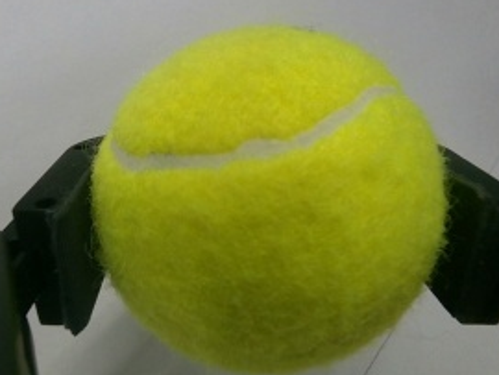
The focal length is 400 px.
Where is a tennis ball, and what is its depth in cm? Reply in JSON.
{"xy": [268, 193], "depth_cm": 6.3}
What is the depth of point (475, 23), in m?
0.23
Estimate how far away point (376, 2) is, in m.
0.23
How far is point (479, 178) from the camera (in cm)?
8.7
